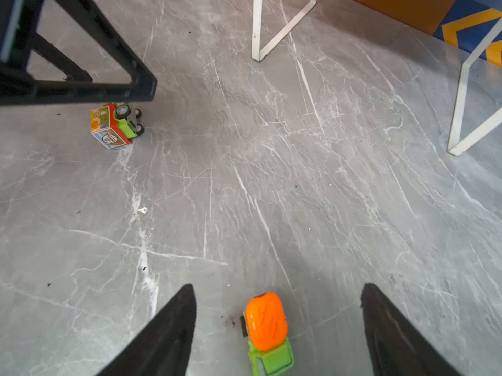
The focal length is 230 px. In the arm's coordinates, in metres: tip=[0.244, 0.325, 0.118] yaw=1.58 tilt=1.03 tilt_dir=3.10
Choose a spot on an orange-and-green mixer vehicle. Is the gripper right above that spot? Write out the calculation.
Orange-and-green mixer vehicle: at (266, 328)
Going straight down, the gripper lands at: (266, 304)
Offset right in the image ≈ 0.001 m
Offset up in the image ≈ -0.013 m
Image right, in the arm's axes = (cos(yaw), sin(yaw)) = (cos(1.58), sin(1.58)) = (-0.009, 1.000)
Image up, in the arm's axes = (-sin(yaw), cos(yaw)) = (-1.000, -0.009)
Move = offset right × image right + offset up × image up = 0.001 × (-0.009, 1.000) + (-0.013) × (-1.000, -0.009) = (0.013, 0.001) m
Goal = tip + move = (0.244, 0.325) + (0.013, 0.001) = (0.257, 0.326) m
Length of the move = √(0.013² + 0.001²) = 0.013 m
Lined up (within 0.02 m)? 0.013 < 0.02, so yes
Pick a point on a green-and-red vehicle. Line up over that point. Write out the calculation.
Green-and-red vehicle: at (115, 126)
Going straight down, the gripper lands at: (266, 304)
Offset right in the image ≈ -0.147 m
Offset up in the image ≈ 0.139 m
Image right, in the arm's axes = (cos(yaw), sin(yaw)) = (cos(1.58), sin(1.58)) = (-0.009, 1.000)
Image up, in the arm's axes = (-sin(yaw), cos(yaw)) = (-1.000, -0.009)
Move = offset right × image right + offset up × image up = -0.147 × (-0.009, 1.000) + 0.139 × (-1.000, -0.009) = (-0.138, -0.148) m
Goal = tip + move = (0.244, 0.325) + (-0.138, -0.148) = (0.106, 0.177) m
Length of the move = √((-0.138)² + (-0.148)²) = 0.202 m
Lined up before the move (within 0.02 m)? 0.202 ≥ 0.02, so no
